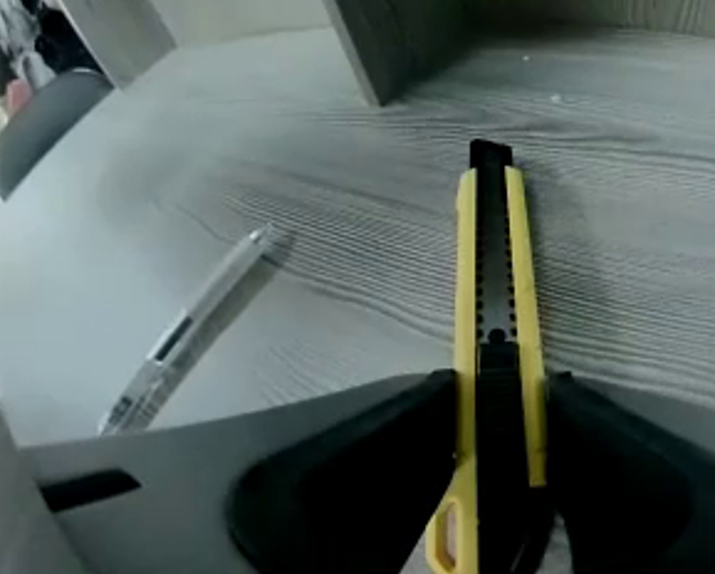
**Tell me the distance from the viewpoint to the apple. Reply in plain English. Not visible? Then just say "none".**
none

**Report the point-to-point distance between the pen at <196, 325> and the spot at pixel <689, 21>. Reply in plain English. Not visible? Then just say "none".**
Measured point to point, the pen at <196, 325> and the spot at pixel <689, 21> are 14.1 inches apart.

